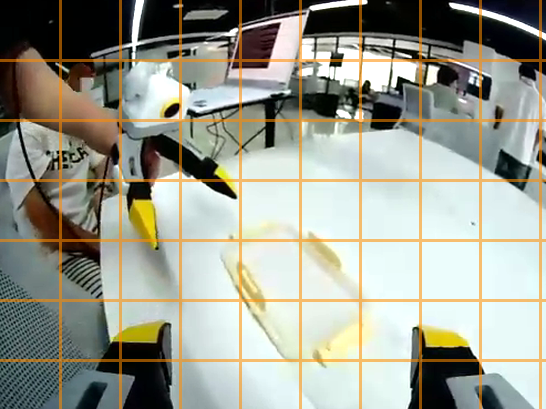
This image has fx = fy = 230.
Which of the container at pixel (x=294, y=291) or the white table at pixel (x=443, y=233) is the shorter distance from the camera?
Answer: The container.
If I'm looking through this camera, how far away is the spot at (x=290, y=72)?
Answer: 54.8 cm.
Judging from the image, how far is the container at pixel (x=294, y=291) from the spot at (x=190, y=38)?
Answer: 599.7 cm.
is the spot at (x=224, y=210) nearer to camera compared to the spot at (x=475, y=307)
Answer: No.
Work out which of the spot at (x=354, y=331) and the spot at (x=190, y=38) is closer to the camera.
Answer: The spot at (x=354, y=331).
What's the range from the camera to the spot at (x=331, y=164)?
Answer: 54.4 cm.
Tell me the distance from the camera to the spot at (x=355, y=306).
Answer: 22.5 cm.
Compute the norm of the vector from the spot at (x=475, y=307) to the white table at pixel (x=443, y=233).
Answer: 16.0 cm.
